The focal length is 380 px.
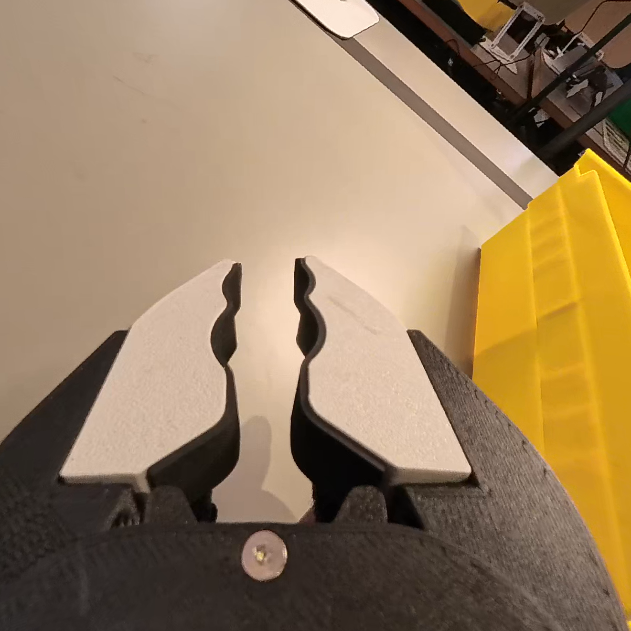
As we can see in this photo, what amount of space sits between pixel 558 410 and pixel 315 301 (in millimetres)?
152

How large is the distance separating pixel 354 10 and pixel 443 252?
0.374m

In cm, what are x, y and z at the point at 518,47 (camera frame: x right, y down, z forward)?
(78.5, -107.9, 155.5)

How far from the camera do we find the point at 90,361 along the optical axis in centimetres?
8.1

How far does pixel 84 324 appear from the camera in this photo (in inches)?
5.97

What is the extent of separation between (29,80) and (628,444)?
0.321 metres

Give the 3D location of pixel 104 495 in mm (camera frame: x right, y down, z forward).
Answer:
(-34, 28, 59)

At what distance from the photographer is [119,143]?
0.198 meters

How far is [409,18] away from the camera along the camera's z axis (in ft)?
4.727

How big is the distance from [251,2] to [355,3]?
20.7cm

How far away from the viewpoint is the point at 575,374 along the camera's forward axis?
0.200 metres

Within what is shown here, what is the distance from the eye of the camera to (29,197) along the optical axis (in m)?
0.158

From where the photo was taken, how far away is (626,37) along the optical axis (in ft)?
5.389

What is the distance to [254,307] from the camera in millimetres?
204

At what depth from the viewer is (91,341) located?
151mm

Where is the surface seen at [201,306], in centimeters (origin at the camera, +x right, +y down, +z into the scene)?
(-3.1, -0.3, 10.0)
